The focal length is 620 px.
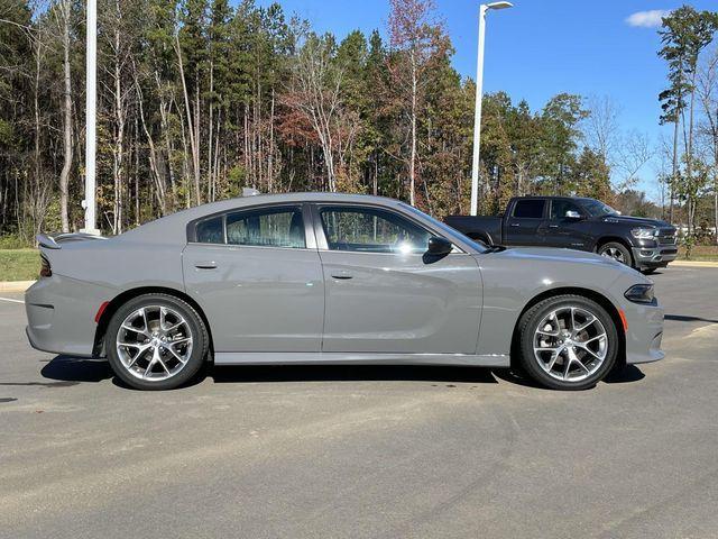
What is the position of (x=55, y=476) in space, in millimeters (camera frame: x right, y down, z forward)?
(-1700, 1159, 3453)

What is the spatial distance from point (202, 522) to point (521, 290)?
3085 millimetres

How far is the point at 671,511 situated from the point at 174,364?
3.73 meters

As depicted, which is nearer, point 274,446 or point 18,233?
point 274,446

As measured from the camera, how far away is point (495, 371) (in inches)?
230

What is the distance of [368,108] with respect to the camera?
4056 cm

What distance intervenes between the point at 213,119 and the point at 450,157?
17.3 m

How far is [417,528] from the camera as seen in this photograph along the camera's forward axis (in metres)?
2.89

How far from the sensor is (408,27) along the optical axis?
1136 inches

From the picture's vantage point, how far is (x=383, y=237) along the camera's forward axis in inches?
203

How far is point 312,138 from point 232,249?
33.5 meters

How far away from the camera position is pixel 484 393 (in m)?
5.06

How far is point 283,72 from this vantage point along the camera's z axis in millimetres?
39250

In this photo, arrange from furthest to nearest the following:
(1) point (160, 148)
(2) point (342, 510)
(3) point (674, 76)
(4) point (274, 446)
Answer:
(3) point (674, 76) → (1) point (160, 148) → (4) point (274, 446) → (2) point (342, 510)

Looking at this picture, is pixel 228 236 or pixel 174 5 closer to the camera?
pixel 228 236

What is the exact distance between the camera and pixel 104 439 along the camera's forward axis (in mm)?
4008

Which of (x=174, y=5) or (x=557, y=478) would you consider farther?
(x=174, y=5)

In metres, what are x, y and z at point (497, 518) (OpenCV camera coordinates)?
(0.67, 1.21, 3.00)

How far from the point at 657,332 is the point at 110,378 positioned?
4735 mm

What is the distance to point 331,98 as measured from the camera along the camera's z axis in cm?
3347

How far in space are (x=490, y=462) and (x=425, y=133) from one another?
3636 cm

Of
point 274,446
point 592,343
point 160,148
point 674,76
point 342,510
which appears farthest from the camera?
point 674,76

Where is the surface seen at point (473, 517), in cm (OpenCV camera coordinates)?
(56, 121, 301)
